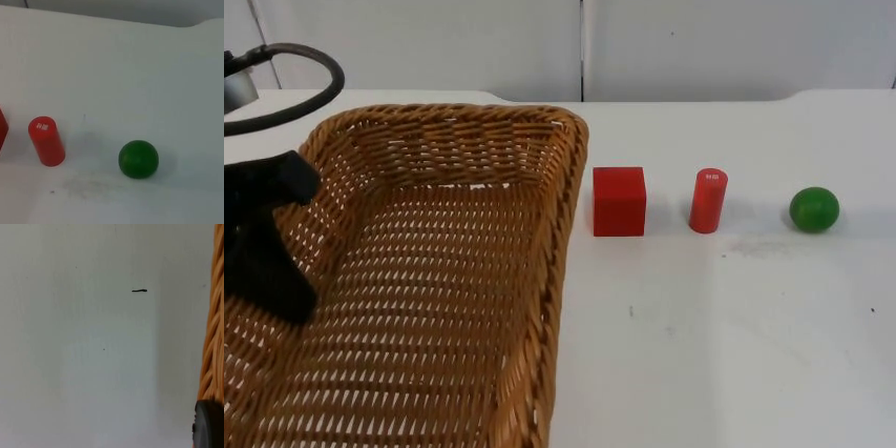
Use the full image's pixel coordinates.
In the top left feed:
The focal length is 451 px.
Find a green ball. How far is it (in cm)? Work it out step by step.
Position in the image: (137, 159)
Edges: (118, 159), (158, 159)
Apparent span = 158 - 118 = 40 px
Real span ~ 4.4 cm
Depth = focal length * real span / apparent span = 451 * 4.4 / 40 = 49.6 cm
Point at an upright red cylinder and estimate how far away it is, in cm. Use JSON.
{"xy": [45, 141], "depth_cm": 47.7}
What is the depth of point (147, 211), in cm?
49.1
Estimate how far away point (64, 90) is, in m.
0.581
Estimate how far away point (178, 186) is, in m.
0.509
